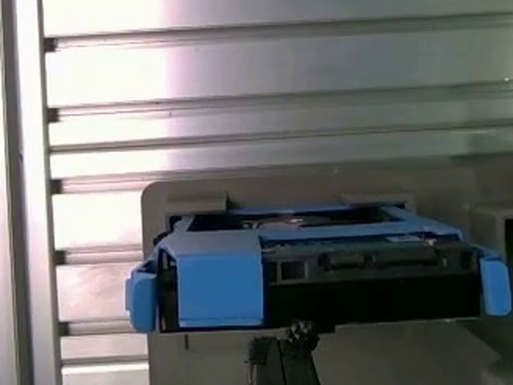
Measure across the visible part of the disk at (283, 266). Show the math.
Actual span ≈ 11.4 cm
Opposite edges: (131, 273), (504, 258)
Span in pixels = √((504 − 131)² + (273 − 258)²) = 373 px
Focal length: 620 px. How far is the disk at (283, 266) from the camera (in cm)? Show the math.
Distance = focal length × actual span ÷ span in pixels = 620 × 11.4 ÷ 373 = 18.9 cm
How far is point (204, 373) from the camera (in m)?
0.334
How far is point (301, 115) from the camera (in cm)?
34.8
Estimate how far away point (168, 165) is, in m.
0.347
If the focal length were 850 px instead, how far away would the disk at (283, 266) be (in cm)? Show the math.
Distance = focal length × actual span ÷ span in pixels = 850 × 11.4 ÷ 373 = 26.0 cm
